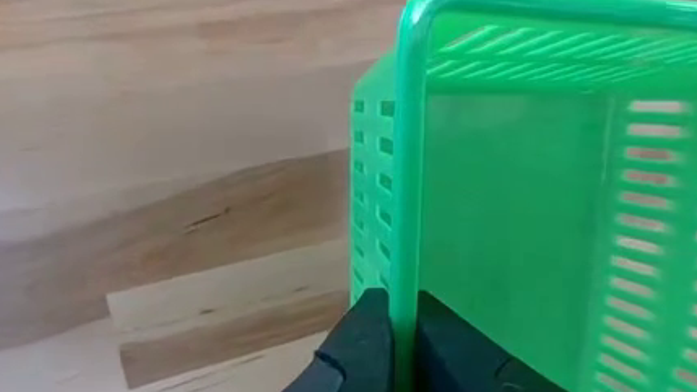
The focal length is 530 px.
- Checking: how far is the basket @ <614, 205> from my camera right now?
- The camera is 18.9 centimeters from the basket @ <614, 205>.
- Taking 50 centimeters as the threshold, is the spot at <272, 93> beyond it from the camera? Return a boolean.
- False
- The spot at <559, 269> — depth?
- About 19.2 centimeters.
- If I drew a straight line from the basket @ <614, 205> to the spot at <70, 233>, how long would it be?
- The distance is about 22.2 centimeters.
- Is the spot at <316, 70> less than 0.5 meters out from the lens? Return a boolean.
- True
